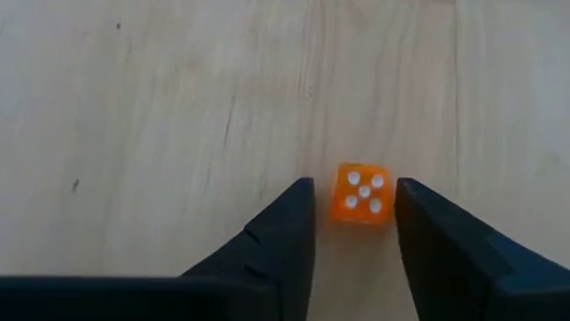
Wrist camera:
what is distance of the orange die to the camera
Measure in inches. Round it.
4
